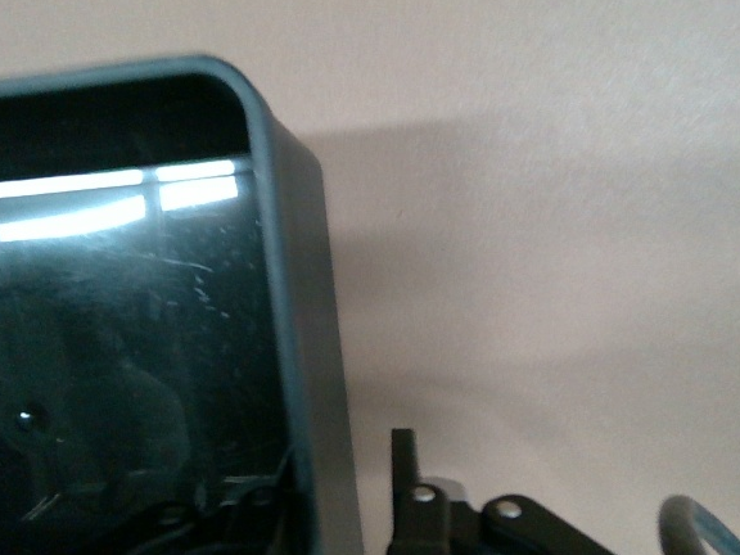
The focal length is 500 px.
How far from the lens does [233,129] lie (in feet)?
0.471

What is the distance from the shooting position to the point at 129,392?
0.213 m

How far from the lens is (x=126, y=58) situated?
19.9 centimetres

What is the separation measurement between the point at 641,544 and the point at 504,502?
0.143 m

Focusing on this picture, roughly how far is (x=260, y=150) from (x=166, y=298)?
129 millimetres

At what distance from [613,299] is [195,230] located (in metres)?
0.169

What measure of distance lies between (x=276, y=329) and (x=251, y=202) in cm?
10.1

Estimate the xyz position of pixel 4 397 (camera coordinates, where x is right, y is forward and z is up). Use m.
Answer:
(-0.156, 0.217, -0.051)

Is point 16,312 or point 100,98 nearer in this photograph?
point 100,98

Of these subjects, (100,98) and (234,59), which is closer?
(100,98)

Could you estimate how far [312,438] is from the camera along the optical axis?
0.115m

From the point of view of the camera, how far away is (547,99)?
188mm

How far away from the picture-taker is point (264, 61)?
0.193m

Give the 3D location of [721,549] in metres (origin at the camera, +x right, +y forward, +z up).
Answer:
(0.149, 0.204, -0.115)

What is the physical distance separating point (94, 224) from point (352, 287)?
0.347ft

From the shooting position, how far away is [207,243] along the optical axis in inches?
7.81

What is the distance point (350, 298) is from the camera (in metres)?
0.203

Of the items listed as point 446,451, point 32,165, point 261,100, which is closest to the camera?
point 261,100

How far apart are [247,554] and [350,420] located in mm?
119

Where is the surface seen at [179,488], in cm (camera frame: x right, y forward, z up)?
(-8.3, 21.8, -9.2)

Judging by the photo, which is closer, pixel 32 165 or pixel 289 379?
pixel 289 379

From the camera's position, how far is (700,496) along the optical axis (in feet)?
0.654

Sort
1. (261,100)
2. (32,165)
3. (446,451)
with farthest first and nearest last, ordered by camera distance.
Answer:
(446,451), (32,165), (261,100)
